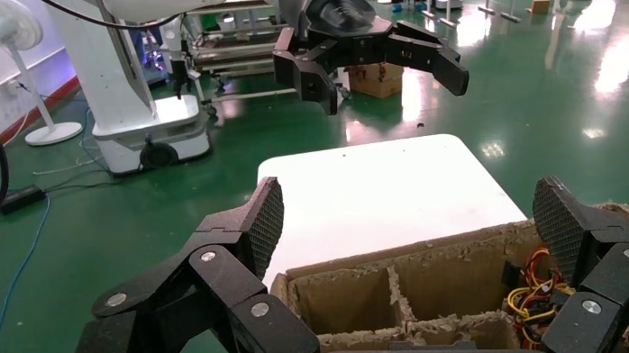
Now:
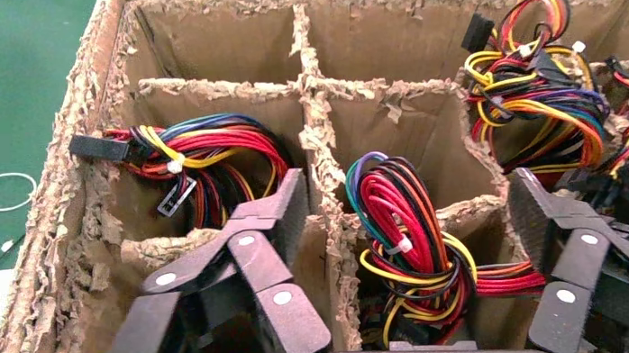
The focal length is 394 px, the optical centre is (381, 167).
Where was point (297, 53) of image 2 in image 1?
[396, 303]
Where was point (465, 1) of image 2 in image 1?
[496, 243]
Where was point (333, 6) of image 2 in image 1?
[411, 262]
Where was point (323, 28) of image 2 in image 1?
[405, 275]
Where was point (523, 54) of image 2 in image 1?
[544, 290]
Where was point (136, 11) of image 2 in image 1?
[294, 286]
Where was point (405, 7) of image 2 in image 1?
[458, 255]
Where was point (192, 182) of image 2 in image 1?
out of view
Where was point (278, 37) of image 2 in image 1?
[376, 286]
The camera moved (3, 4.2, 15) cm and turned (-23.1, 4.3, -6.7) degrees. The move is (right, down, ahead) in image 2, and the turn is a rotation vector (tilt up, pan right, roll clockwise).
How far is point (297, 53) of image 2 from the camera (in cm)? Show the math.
In image 1: (396, 303)
Lens distortion: small
Corrected for the turn = (396, 303) rotated by (23.1, -4.3, 6.7) degrees = (360, 138)
Disparity in y = 138 − 53 = 85 px
Pixels from centre = 138 − 167 = -29 px
Depth = (focal length × move down − pixels from centre × move ahead) / disparity = (394 × 4.2 − (-29) × 15) / 85 = (1654.8 − (-435)) / 85 = 2089.8 / 85 = 24.6 cm
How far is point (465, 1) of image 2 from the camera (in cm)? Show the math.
In image 1: (496, 243)
Lens distortion: small
Corrected for the turn = (496, 243) rotated by (23.1, -4.3, 6.7) degrees = (464, 93)
Disparity in y = 93 − 1 = 92 px
Pixels from centre = 93 − 167 = -74 px
Depth = (focal length × move down − pixels from centre × move ahead) / disparity = (394 × 4.2 − (-74) × 15) / 92 = (1654.8 − (-1110)) / 92 = 2764.8 / 92 = 30.1 cm
